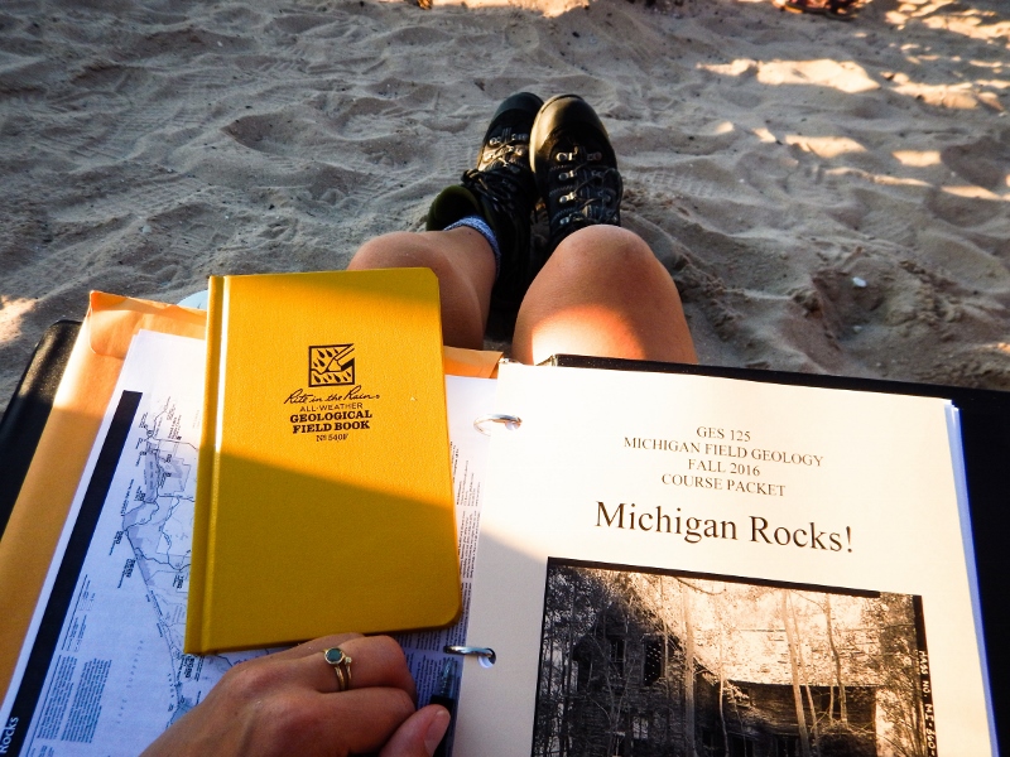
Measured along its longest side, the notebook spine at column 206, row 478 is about 18 centimeters.
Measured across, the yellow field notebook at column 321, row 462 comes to 13 centimeters.
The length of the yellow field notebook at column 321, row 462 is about 18 centimeters.
